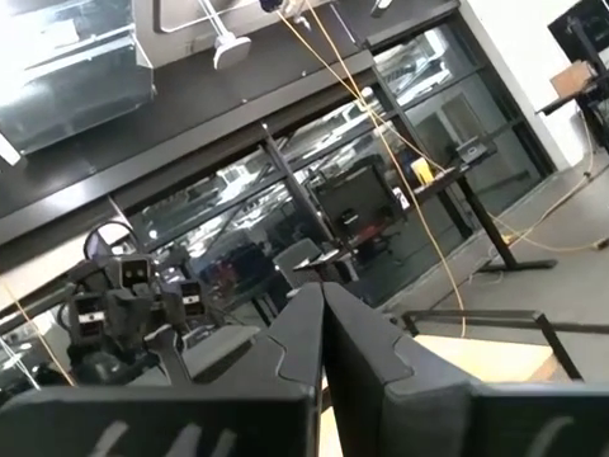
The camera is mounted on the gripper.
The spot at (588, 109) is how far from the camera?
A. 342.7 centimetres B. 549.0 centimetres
A. 342.7 centimetres
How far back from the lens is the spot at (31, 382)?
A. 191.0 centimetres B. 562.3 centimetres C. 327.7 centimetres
C. 327.7 centimetres
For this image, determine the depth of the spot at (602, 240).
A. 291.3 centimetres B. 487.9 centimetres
A. 291.3 centimetres
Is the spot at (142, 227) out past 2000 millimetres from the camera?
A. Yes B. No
A. Yes
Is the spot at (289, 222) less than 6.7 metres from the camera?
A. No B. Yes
B. Yes
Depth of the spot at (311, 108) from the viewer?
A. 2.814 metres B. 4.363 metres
B. 4.363 metres
